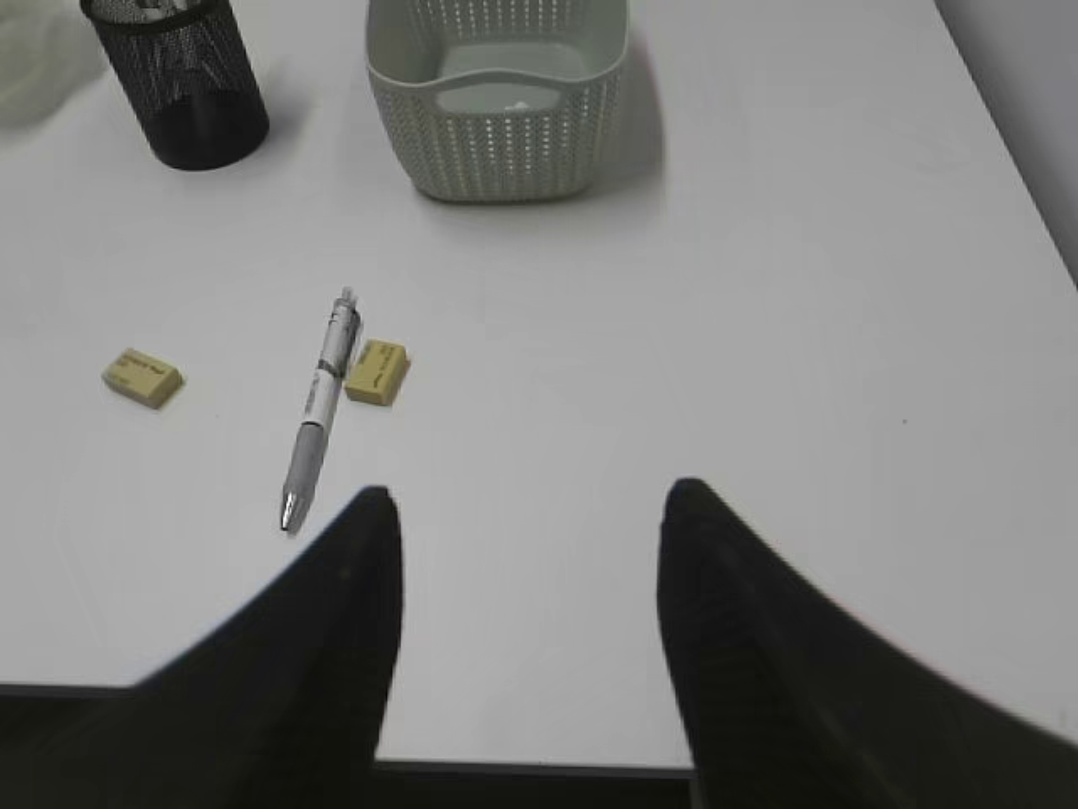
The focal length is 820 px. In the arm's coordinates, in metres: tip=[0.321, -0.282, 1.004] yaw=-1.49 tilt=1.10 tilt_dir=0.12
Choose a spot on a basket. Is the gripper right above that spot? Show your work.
Basket: pixel (507, 142)
Going straight down, the gripper lands: below the image
Error right in the image ≈ -0.021 m
Error up in the image ≈ 0.325 m
Image right, in the arm's axes = (cos(yaw), sin(yaw)) = (cos(-1.49), sin(-1.49)) = (0.081, -0.997)
Image up, in the arm's axes = (-sin(yaw), cos(yaw)) = (0.997, 0.081)
Move = error right × image right + error up × image up = -0.021 × (0.081, -0.997) + 0.325 × (0.997, 0.081) = (0.322, 0.047) m
New position = tip + move = (0.321, -0.282) + (0.322, 0.047) = (0.643, -0.235) m
Distance to move = √(0.322² + 0.047²) = 0.325 m
Lined up (within 0.02 m)? 0.325 ≥ 0.02, so no
